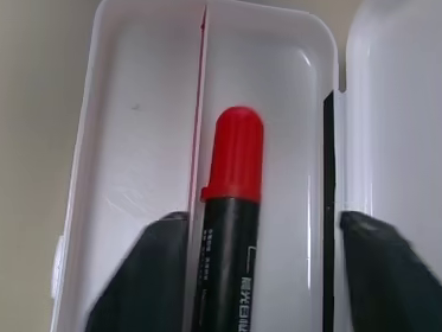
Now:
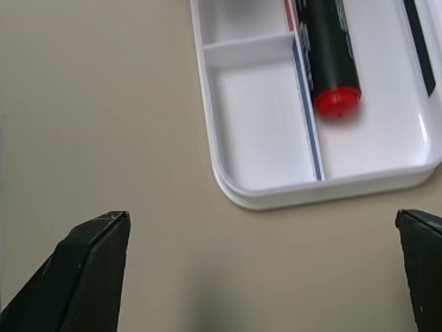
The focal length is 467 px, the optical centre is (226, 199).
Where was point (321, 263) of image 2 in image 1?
out of view
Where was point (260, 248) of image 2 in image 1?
out of view
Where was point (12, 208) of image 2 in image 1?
out of view
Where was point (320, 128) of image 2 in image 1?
out of view
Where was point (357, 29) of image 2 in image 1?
out of view
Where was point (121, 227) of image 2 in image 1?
on the gripper
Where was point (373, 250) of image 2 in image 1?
out of view
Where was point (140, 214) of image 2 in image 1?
out of view
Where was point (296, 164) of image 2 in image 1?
out of view
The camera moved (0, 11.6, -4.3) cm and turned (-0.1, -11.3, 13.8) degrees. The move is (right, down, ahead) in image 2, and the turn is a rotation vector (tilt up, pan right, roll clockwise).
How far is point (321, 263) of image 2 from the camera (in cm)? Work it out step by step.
In image 1: out of view, so can't triangulate
Estimated depth ≈ 16.9 cm
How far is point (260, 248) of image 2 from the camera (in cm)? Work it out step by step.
In image 1: out of view, so can't triangulate
Estimated depth ≈ 17.3 cm
